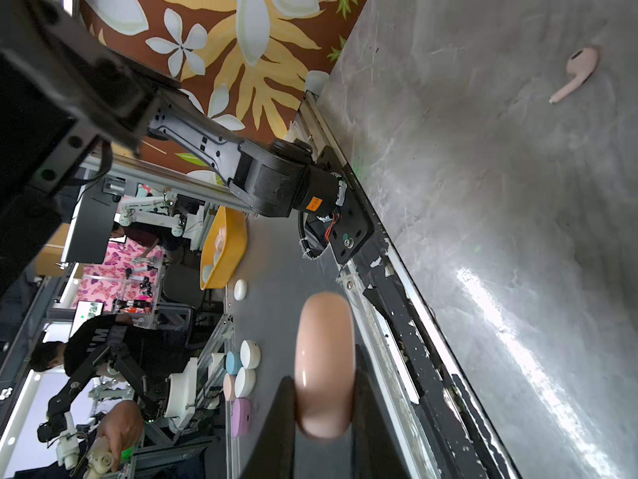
Now determine: the orange sticker seen at 314,203 or the black rail seen at 404,315, which is farther from the camera?
The orange sticker
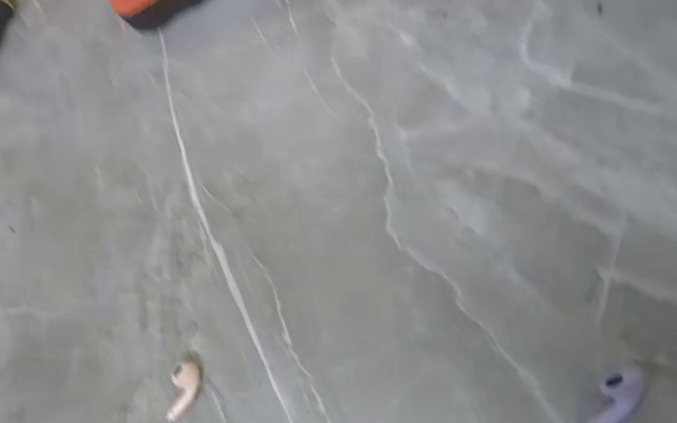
Now determine: the spot at 357,53 or the spot at 142,378, which is farther from the camera?
The spot at 357,53
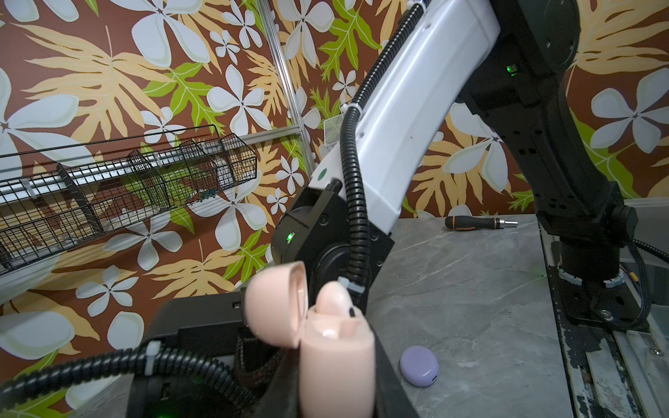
Now determine: the pale pink charging case seen at 336,358 or the spot at 611,233, which is farther from the camera?
The spot at 611,233
